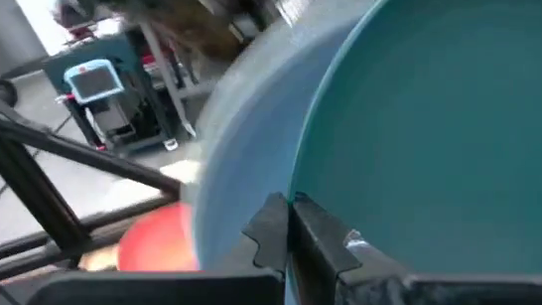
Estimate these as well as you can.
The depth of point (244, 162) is 164 millimeters.
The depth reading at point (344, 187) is 126 millimeters.
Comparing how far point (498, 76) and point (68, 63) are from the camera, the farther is point (68, 63).
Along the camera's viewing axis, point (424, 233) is 142 millimeters out.
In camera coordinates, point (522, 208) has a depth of 147 millimeters.
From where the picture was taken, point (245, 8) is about 373 millimeters away.
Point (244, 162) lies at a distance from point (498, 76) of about 115 millimeters.
